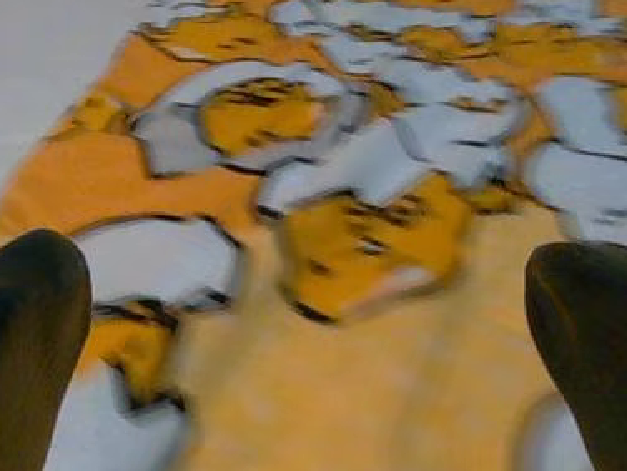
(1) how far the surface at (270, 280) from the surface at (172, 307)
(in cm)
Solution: About 5.2 cm, straight-line.
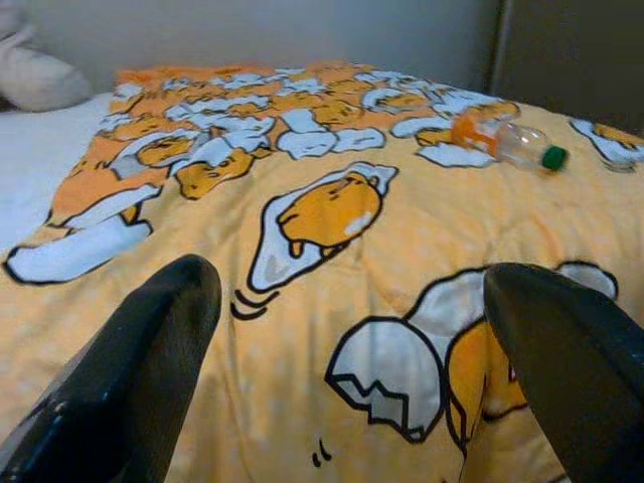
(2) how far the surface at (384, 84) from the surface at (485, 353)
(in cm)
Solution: About 83.2 cm, straight-line.
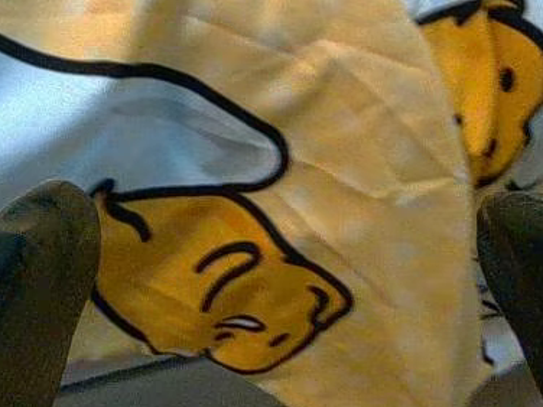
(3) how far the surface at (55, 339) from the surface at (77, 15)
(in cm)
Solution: About 16.9 cm, straight-line.
